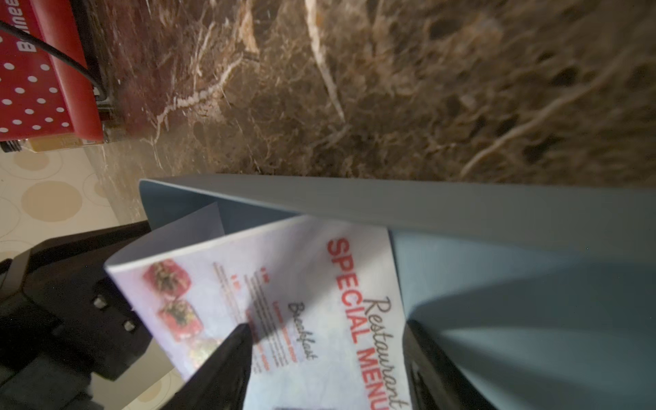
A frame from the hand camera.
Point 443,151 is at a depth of 7 cm.
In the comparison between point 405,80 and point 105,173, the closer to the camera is point 405,80.
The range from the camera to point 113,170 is 44 cm.
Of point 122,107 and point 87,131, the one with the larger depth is point 87,131.
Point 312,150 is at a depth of 10 cm.
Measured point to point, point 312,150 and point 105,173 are 64 cm apart.
